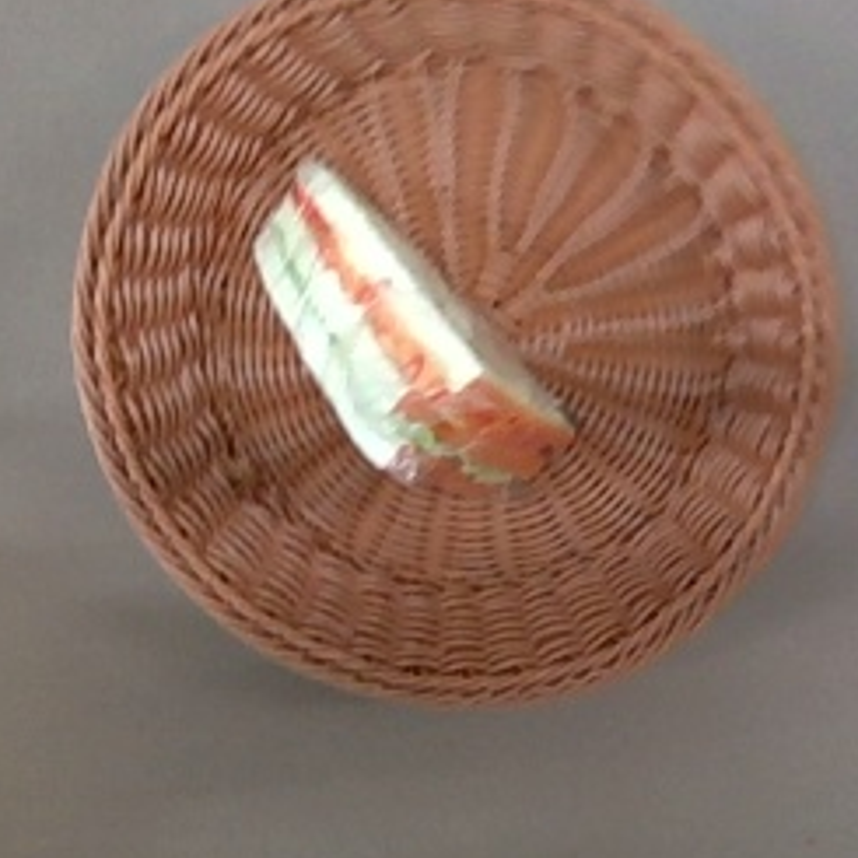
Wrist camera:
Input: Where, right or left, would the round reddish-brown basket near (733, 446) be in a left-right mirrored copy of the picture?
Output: left
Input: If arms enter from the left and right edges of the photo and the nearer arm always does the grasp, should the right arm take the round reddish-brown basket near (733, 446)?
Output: yes
